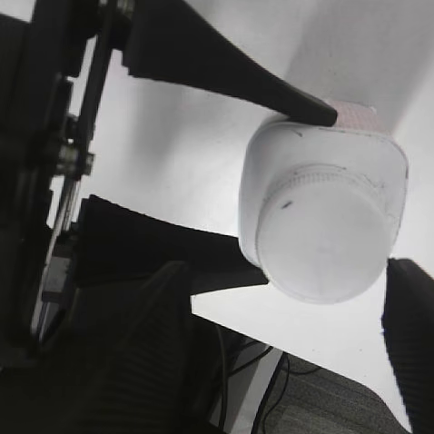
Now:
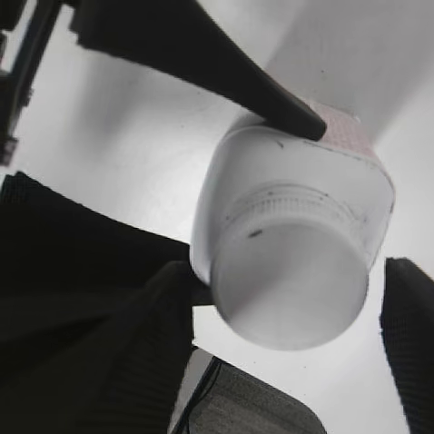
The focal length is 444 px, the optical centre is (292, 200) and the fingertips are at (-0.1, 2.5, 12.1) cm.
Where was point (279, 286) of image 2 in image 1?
[313, 246]
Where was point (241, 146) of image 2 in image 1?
[266, 140]
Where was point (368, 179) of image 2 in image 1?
[380, 151]
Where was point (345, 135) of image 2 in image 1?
[357, 120]
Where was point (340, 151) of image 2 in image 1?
[351, 131]
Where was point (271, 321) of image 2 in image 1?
[310, 276]
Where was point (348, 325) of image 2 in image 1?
[377, 276]
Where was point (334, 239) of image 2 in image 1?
[354, 200]
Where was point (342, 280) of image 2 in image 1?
[366, 235]
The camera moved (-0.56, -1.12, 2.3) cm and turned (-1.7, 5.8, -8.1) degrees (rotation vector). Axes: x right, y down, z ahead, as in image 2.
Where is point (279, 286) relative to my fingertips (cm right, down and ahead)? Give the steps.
Same point in image 1: (313, 246)
Lens distortion: small
With the camera's turn undone = (313, 246) rotated by (1.7, -5.8, 8.1) degrees = (262, 232)
Shift in y = 232 − 286 = -54 px
Pixels from centre = 232 − 200 = 32 px
Depth = (focal length × move down − pixels from centre × move ahead) / shift = (444 × (-1.12) − 32 × 2.3) / (-54) = (-497.28 − 73.6) / (-54) = -570.88 / (-54) = 10.6 cm
Right of the camera = (x − centre x) × depth / focal length = (279 − 292) × 10.6 / 444 = -0.3 cm
Down from the camera = (y − centre y) × depth / focal length = (286 − 200) × 10.6 / 444 = 2.1 cm
From the fingertips = (right, down, depth) − fingertips = (-0.3, 2.1, 10.6) − (-0.1, 2.5, 12.1) = (-0.2, -0.4, -1.5) cm
Between the fingers? maybe
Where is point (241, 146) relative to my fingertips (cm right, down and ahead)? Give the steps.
Same point in image 1: (266, 140)
Lens distortion: small
With the camera's turn undone = (266, 140) rotated by (1.7, -5.8, 8.1) degrees = (230, 120)
Shift in y = 120 − 146 = -26 px
Pixels from centre = 120 − 200 = -80 px
Depth = (focal length × move down − pixels from centre × move ahead) / shift = (444 × (-1.12) − (-80) × 2.3) / (-26) = (-497.28 − (-184)) / (-26) = -313.28 / (-26) = 12.0 cm
Right of the camera = (x − centre x) × depth / focal length = (241 − 292) × 12.0 / 444 = -1.4 cm
Down from the camera = (y − centre y) × depth / focal length = (146 − 200) × 12.0 / 444 = -1.5 cm
From the fingertips = (right, down, depth) − fingertips = (-1.4, -1.5, 12.0) − (-0.1, 2.5, 12.1) = (-1.3, -4.0, -0.1) cm
Between the fingers? no
